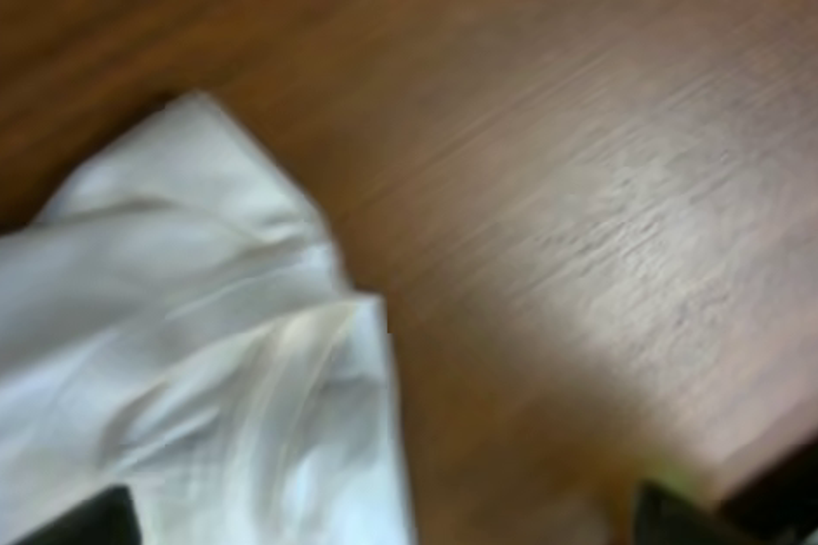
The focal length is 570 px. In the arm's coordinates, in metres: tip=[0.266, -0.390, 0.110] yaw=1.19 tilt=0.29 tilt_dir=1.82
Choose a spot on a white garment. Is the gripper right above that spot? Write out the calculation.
White garment: at (138, 346)
Going straight down, the gripper lands at: (313, 319)
Error right in the picture ≈ -0.057 m
Error up in the picture ≈ -0.005 m
Picture right, in the arm's axes = (cos(yaw), sin(yaw)) = (cos(1.19), sin(1.19)) = (0.372, 0.928)
Picture up, in the arm's axes = (-sin(yaw), cos(yaw)) = (-0.928, 0.372)
Move = error right × picture right + error up × picture up = -0.057 × (0.372, 0.928) + (-0.005) × (-0.928, 0.372) = (-0.017, -0.055) m
New position = tip + move = (0.266, -0.390) + (-0.017, -0.055) = (0.249, -0.445) m
Length of the move = √((-0.017)² + (-0.055)²) = 0.058 m
Lined up (within 0.02 m)? 0.058 ≥ 0.02, so no
